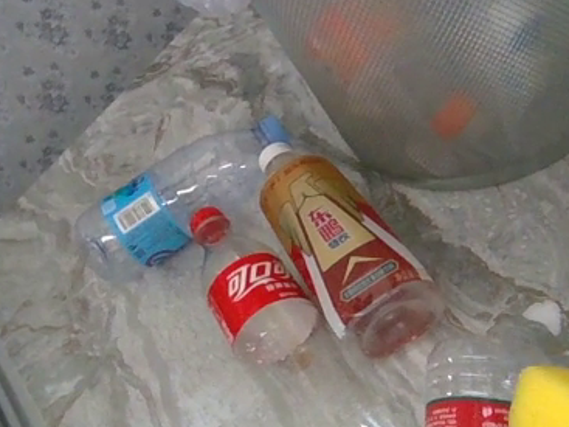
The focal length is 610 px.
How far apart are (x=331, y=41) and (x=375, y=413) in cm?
22.7

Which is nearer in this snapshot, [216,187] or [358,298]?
[358,298]

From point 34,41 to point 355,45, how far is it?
0.479 m

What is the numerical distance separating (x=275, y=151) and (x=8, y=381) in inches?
12.47

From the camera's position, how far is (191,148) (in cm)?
50.4

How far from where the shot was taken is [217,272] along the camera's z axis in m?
0.422

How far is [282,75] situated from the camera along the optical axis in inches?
23.77

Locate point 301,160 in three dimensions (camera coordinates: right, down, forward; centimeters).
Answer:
(1.2, -3.9, 44.3)

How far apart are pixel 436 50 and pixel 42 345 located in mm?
417

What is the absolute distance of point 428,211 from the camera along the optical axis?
0.453 metres

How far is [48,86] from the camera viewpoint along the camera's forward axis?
70.8 cm

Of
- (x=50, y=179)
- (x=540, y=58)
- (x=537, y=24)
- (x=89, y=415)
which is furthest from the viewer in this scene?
(x=50, y=179)

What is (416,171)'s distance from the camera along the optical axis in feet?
1.474

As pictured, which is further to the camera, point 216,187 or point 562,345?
point 216,187

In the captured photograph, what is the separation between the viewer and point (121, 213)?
48.4 centimetres

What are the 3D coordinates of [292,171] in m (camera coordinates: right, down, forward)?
(0.005, -0.030, 0.437)

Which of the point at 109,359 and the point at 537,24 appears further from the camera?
the point at 109,359

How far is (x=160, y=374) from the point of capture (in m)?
0.467

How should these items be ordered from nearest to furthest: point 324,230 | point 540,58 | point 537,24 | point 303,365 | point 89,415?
point 537,24
point 540,58
point 324,230
point 303,365
point 89,415

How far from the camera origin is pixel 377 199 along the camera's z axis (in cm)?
47.7

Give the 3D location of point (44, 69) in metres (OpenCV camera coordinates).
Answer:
(-0.290, -0.174, 0.695)

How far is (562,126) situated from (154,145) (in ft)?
1.259

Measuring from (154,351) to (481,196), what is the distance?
0.273 m
